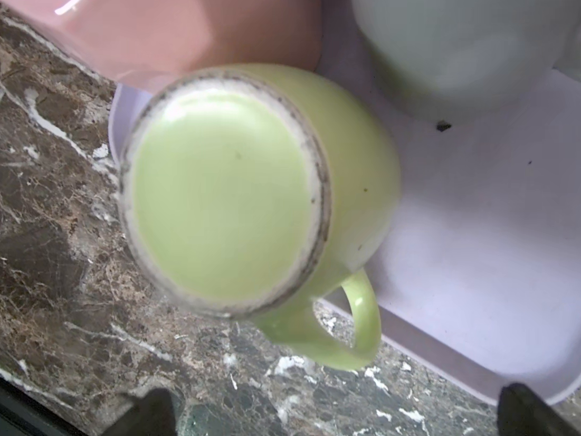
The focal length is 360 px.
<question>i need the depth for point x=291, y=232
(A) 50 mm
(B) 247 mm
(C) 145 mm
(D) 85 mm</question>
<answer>D</answer>
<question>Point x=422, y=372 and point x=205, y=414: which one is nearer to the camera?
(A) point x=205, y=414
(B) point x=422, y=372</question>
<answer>B</answer>
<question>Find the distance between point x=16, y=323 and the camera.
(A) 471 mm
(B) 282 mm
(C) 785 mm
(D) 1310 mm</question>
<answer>B</answer>
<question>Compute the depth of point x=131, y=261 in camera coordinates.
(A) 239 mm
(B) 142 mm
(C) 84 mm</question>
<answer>A</answer>
